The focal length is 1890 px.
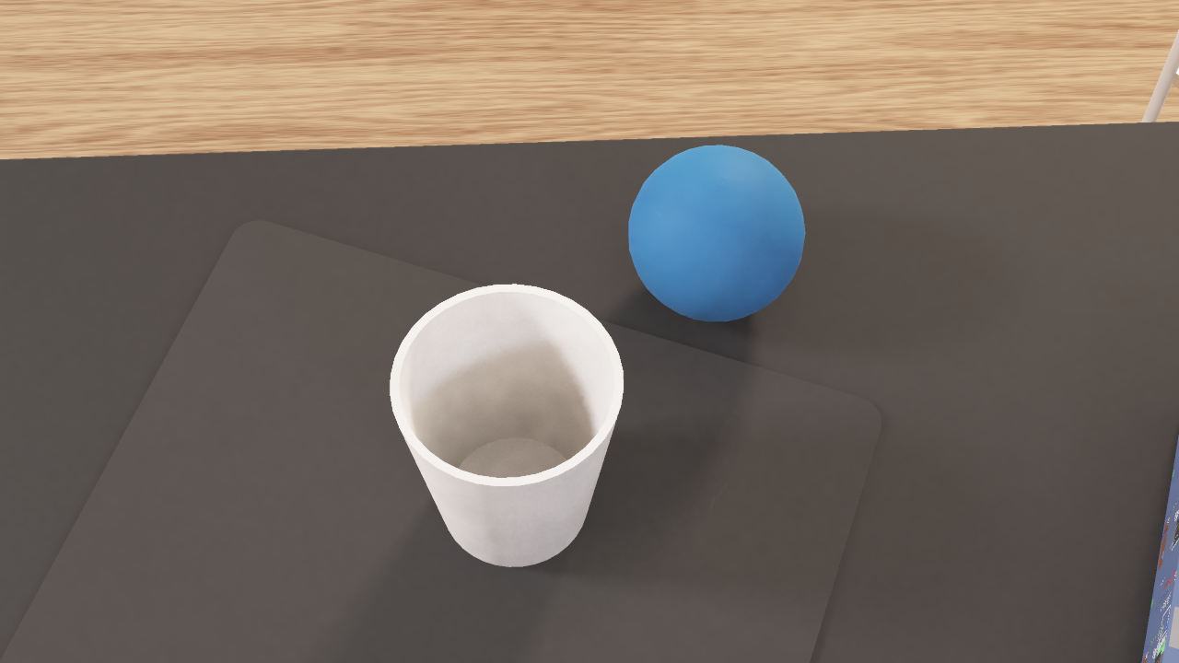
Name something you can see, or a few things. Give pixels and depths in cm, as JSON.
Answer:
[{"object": "cup", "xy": [508, 416], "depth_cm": 68.8}]

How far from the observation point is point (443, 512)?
2.142 feet

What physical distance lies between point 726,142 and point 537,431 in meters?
0.162

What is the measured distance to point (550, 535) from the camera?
65.1 centimetres

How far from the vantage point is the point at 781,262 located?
0.691m

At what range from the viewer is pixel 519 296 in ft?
2.085

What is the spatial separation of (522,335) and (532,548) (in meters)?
0.075

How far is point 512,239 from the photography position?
752 millimetres

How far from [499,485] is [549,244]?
0.578ft

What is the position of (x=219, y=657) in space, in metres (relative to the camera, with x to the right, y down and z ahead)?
(-0.129, 0.114, 0.656)

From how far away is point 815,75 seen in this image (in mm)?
1854

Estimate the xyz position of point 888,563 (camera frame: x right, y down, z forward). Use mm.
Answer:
(107, 83, 678)

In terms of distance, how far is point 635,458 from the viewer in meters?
0.698

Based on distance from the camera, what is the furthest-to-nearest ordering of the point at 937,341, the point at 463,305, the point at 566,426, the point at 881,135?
the point at 881,135 > the point at 937,341 > the point at 566,426 > the point at 463,305

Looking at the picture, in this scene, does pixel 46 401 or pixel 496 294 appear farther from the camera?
pixel 46 401

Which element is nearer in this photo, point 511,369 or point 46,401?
point 511,369

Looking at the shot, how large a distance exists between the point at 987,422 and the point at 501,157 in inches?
8.78

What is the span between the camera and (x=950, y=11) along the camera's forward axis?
1897mm
